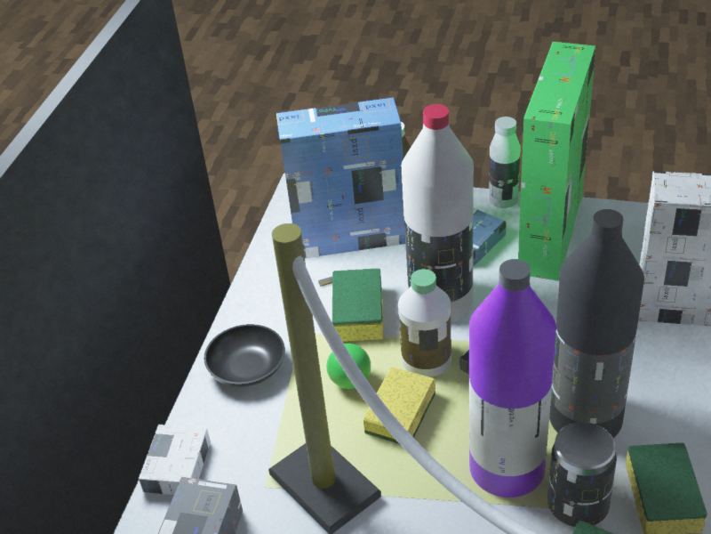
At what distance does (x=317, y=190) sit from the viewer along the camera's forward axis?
4.765 ft

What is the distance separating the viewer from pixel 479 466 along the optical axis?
118.8 cm

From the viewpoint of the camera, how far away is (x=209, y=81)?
3321 mm

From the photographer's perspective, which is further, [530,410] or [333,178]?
[333,178]

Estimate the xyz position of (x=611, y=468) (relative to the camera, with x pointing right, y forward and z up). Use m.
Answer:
(0.269, 1.108, -0.212)

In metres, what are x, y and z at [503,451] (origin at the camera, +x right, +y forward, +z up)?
(0.161, 1.144, -0.200)

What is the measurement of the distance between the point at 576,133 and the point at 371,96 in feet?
6.164

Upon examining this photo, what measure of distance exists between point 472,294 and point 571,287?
0.320 metres

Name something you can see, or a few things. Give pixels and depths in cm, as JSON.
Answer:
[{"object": "box", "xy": [345, 175], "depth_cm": 144.3}]

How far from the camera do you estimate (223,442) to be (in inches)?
50.73

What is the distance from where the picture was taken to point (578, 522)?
3.707 ft

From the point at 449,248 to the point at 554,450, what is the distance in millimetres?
307

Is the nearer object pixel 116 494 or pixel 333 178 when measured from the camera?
pixel 333 178

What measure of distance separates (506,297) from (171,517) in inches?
17.37

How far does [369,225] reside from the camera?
1507mm

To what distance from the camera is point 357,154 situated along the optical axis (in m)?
1.422

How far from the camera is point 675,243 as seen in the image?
129.2cm

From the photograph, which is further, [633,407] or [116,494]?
[116,494]
